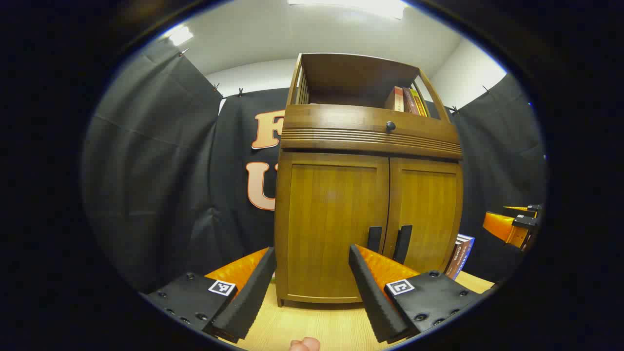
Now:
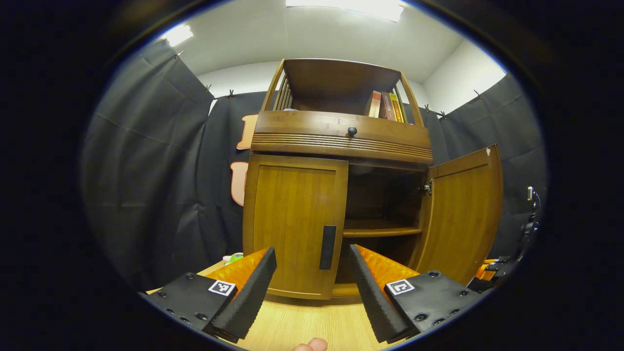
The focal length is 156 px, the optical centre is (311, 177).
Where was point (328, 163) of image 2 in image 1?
[367, 160]
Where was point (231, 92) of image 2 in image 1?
[240, 91]
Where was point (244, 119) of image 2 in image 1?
[258, 117]
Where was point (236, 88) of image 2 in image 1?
[245, 87]
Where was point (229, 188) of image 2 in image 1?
[246, 191]
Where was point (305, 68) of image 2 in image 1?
[324, 64]
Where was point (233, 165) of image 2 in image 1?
[248, 165]
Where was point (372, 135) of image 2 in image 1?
[406, 130]
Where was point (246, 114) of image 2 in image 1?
[259, 112]
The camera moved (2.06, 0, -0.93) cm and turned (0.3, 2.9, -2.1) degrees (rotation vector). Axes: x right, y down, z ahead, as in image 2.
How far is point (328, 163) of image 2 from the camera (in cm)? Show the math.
Match in image 1: (367, 160)
Lens distortion: small
With the camera's turn undone = (367, 160) rotated by (-0.3, -2.9, 2.1) degrees = (359, 163)
Shift in x = 359 − 328 = 31 px
Pixels from centre = 359 − 311 = 48 px
Depth = (focal length × move right − pixels from centre × move ahead) ÷ shift = (156 × 2.06 − 48 × (-0.93)) ÷ 31 = (321.36 − (-44.64)) ÷ 31 = 366 ÷ 31 = 11.8 cm
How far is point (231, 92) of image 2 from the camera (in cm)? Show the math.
Match in image 1: (240, 91)
Lens distortion: too large to triangulate
Estimated depth ≈ 25.1 cm
